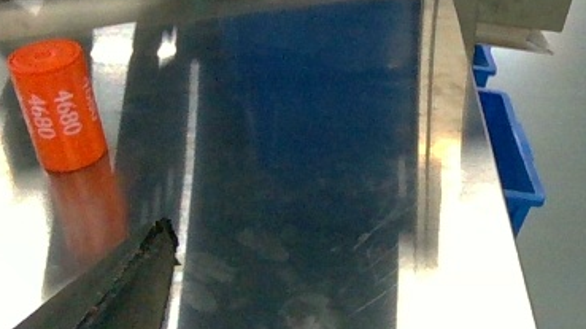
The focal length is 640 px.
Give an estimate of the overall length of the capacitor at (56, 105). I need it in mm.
94
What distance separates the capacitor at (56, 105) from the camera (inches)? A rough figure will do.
17
